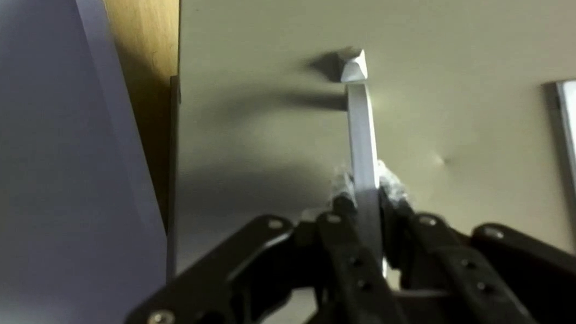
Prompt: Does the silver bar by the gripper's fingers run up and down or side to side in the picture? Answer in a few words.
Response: Up and down

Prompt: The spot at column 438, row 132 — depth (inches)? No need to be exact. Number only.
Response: 8

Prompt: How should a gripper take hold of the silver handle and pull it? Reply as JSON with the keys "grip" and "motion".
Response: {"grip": "close the fingers firmly on both sides of the bar", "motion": "pull slowly and steadily away from the panel"}

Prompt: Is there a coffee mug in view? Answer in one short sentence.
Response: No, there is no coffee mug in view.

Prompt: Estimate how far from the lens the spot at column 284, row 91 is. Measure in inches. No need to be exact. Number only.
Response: 8

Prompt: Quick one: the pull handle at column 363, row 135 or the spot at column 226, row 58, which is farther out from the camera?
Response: spot at column 226, row 58

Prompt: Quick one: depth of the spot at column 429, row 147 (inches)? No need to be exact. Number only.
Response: 8

